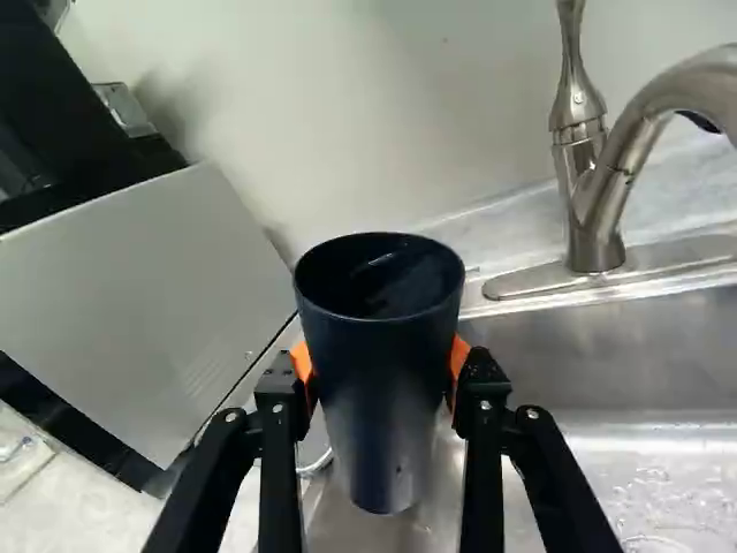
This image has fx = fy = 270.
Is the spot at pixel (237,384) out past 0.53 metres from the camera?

no

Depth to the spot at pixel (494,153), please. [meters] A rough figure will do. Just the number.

0.38

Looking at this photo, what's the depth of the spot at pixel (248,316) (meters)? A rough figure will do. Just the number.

0.46

